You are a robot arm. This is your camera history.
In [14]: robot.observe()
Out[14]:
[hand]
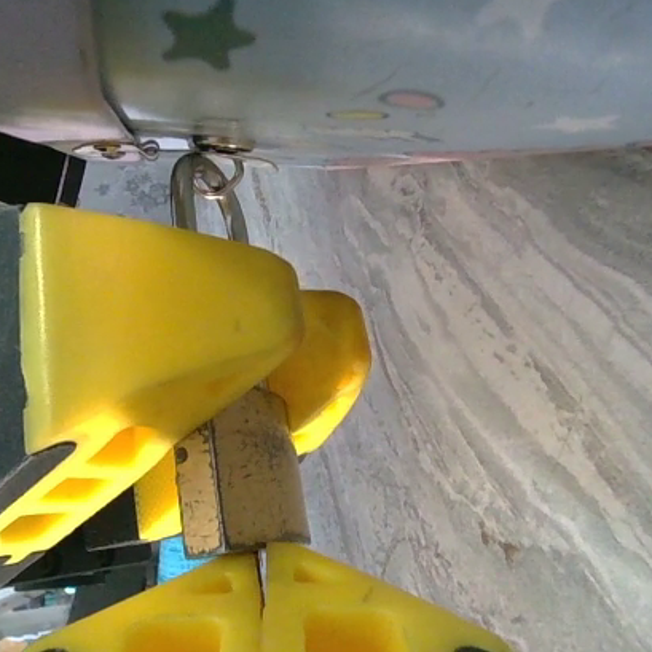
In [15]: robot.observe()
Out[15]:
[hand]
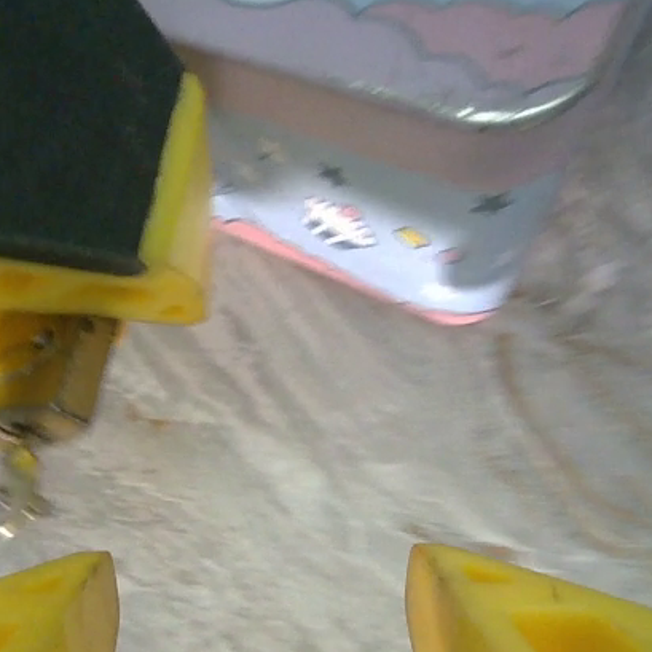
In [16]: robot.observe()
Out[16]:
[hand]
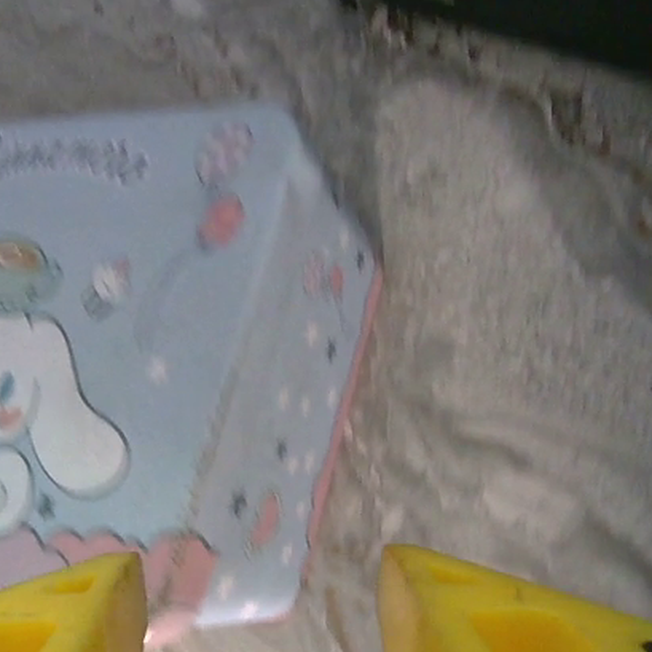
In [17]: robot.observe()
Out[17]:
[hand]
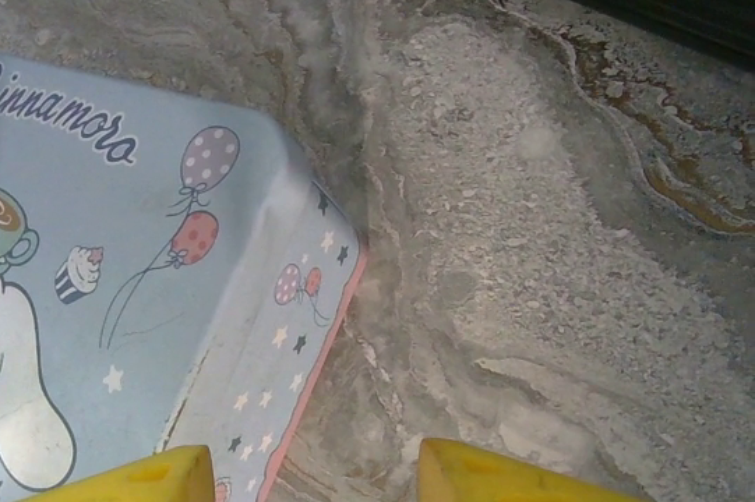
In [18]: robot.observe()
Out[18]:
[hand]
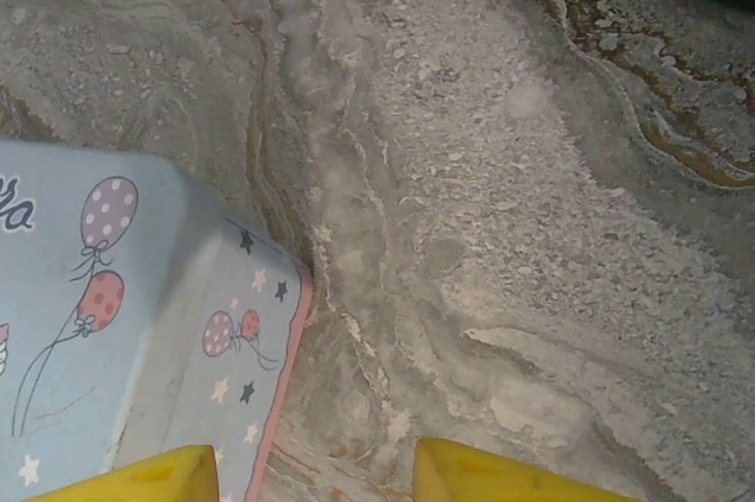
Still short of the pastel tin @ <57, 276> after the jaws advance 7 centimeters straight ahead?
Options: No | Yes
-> No
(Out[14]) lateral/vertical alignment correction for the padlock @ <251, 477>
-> Left 0.2 centimeters; up 1.5 centimeters.
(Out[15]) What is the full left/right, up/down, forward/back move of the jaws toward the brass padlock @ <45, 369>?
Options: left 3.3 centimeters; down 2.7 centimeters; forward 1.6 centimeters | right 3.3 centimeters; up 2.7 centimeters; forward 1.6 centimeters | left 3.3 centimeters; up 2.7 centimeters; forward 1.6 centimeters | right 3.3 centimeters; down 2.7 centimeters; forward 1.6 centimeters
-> left 3.3 centimeters; up 2.7 centimeters; forward 1.6 centimeters
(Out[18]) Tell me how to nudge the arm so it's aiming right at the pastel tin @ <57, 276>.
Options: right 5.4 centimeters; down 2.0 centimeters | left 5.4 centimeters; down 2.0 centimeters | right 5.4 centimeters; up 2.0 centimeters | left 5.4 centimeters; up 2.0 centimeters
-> left 5.4 centimeters; up 2.0 centimeters
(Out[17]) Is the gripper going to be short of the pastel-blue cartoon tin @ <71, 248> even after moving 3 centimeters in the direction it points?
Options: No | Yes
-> Yes
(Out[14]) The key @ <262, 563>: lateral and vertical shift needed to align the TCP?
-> Left 0.0 centimeters; up 0.8 centimeters.
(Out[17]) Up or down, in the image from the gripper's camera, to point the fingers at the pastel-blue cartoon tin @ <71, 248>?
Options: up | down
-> up
